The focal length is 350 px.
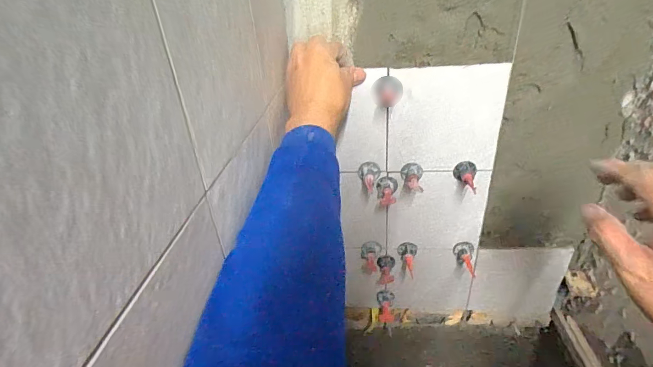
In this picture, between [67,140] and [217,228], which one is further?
[217,228]

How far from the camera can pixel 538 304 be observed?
648mm

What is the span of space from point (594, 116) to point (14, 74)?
604 millimetres

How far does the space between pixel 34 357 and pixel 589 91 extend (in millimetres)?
597

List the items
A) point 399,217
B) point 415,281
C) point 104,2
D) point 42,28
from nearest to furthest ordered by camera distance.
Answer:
point 42,28 < point 104,2 < point 399,217 < point 415,281

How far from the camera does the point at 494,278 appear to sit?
63.7cm

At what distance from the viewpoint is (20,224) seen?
0.325ft

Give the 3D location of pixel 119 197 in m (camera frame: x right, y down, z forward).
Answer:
(-0.082, 0.006, 0.140)

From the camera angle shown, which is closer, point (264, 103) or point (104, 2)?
point (104, 2)

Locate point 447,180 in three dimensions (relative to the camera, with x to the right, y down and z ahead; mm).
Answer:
(181, -5, 524)

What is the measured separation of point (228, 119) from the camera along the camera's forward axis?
0.252m

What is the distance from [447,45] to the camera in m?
0.444

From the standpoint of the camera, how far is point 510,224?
1.880 ft

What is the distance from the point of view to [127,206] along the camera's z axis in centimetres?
14.4

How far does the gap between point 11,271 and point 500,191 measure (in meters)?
0.571

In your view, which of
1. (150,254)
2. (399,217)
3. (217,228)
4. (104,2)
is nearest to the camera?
(104,2)

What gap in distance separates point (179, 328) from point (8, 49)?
0.140 metres

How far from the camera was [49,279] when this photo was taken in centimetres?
10.8

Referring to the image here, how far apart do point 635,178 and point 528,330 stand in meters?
0.579

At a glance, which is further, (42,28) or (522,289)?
(522,289)

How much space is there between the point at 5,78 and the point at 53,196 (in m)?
0.036

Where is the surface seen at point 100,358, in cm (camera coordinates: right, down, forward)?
(-8.3, 6.5, 13.0)

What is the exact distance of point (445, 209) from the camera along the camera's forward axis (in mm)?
559
